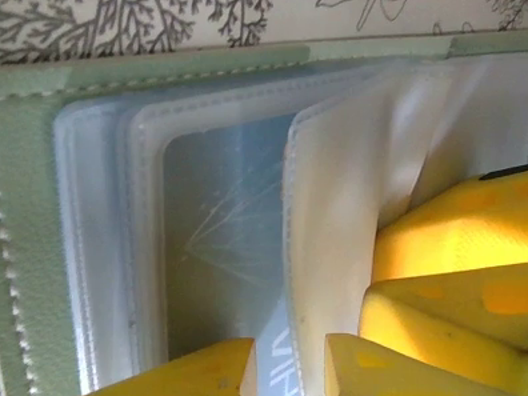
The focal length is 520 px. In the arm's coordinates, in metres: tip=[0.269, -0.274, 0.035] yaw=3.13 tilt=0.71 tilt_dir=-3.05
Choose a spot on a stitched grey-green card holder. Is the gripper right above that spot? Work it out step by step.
Stitched grey-green card holder: at (11, 251)
Spot straight below the gripper: (256, 333)
Offset right in the image ≈ -0.036 m
Offset up in the image ≈ 0.029 m
Image right, in the arm's axes = (cos(yaw), sin(yaw)) = (cos(3.13), sin(3.13)) = (-1.000, 0.012)
Image up, in the arm's axes = (-sin(yaw), cos(yaw)) = (-0.012, -1.000)
Move = offset right × image right + offset up × image up = -0.036 × (-1.000, 0.012) + 0.029 × (-0.012, -1.000) = (0.036, -0.029) m
Target = tip + move = (0.269, -0.274) + (0.036, -0.029) = (0.305, -0.303) m
Distance to move = √(0.036² + (-0.029)²) = 0.046 m
Lined up (within 0.02 m)? 0.046 ≥ 0.02, so no
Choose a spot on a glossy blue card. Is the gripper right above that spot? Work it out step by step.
Glossy blue card: at (224, 236)
Spot straight below the gripper: (256, 333)
Offset right in the image ≈ -0.005 m
Offset up in the image ≈ 0.023 m
Image right, in the arm's axes = (cos(yaw), sin(yaw)) = (cos(3.13), sin(3.13)) = (-1.000, 0.012)
Image up, in the arm's axes = (-sin(yaw), cos(yaw)) = (-0.012, -1.000)
Move = offset right × image right + offset up × image up = -0.005 × (-1.000, 0.012) + 0.023 × (-0.012, -1.000) = (0.005, -0.023) m
Target = tip + move = (0.269, -0.274) + (0.005, -0.023) = (0.274, -0.297) m
Distance to move = √(0.005² + (-0.023)²) = 0.024 m
Lined up (within 0.02 m)? 0.024 ≥ 0.02, so no
